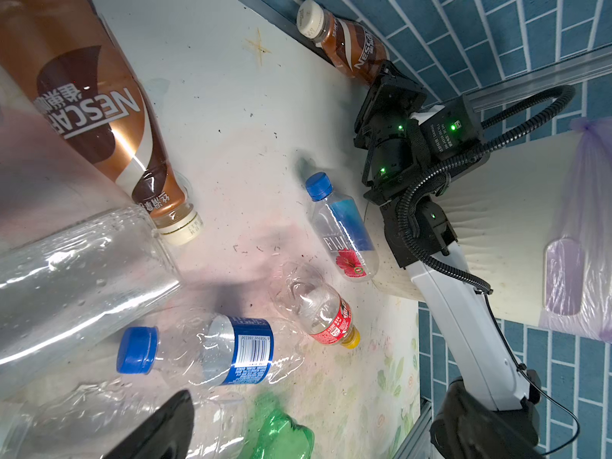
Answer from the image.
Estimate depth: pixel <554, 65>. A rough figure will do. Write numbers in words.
forty-nine centimetres
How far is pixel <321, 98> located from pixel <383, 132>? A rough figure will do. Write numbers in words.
twelve centimetres
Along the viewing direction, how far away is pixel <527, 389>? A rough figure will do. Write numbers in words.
twenty-six centimetres
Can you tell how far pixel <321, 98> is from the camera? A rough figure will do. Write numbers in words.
thirty-nine centimetres
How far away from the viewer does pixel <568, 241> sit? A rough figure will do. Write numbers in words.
twenty-five centimetres
